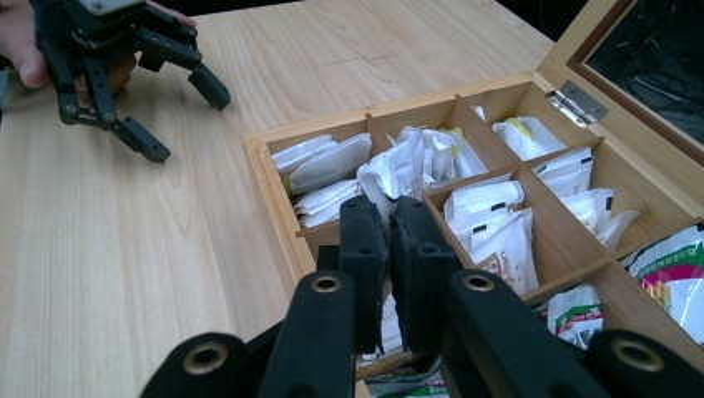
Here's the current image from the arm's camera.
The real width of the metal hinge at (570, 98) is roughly 20 millimeters.
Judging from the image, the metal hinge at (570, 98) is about 37 millimeters long.
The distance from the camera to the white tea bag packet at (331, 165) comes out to 226 millimeters.
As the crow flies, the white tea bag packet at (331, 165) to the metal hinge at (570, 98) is 183 millimeters.
